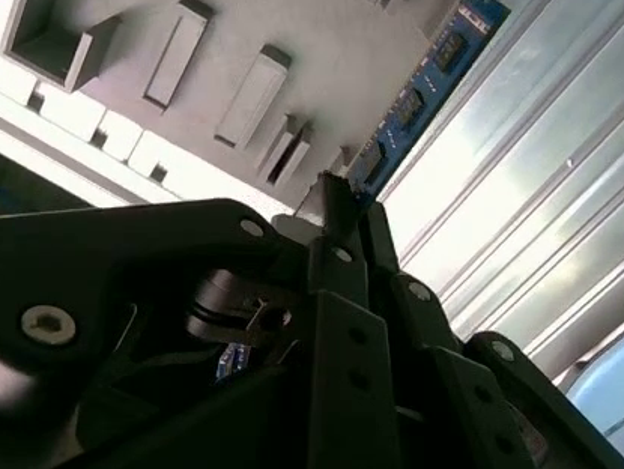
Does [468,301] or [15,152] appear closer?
[15,152]

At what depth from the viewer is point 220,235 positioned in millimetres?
108

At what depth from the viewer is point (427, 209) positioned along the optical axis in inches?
14.46

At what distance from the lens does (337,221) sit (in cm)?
14.2

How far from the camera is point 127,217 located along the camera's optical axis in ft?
0.33

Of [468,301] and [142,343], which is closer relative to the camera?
[142,343]

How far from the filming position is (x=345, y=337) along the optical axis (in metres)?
0.10

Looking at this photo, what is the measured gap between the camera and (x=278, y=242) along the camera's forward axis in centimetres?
12.0

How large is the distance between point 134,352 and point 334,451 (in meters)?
0.04

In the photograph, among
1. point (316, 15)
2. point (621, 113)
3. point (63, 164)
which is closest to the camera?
point (316, 15)

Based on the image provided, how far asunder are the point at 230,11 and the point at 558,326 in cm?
29.2

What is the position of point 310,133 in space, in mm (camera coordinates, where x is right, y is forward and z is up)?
(-1, 339, 57)

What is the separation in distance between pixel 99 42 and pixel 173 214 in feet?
0.74

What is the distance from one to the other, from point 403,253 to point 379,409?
11.98 inches

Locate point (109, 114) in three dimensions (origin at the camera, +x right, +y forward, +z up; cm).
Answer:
(-11.7, 34.4, 6.9)

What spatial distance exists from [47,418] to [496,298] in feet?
1.19

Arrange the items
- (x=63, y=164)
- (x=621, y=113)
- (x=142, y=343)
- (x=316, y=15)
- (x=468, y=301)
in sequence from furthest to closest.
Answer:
1. (x=468, y=301)
2. (x=63, y=164)
3. (x=621, y=113)
4. (x=316, y=15)
5. (x=142, y=343)

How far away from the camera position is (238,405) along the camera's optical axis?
0.08 metres

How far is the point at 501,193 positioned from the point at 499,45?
3.40 inches

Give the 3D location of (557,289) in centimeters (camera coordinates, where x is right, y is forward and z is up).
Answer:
(16.1, 39.3, -3.6)

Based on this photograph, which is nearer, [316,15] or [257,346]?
[257,346]

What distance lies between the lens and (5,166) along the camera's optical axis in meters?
1.24

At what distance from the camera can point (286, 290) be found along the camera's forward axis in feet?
0.38
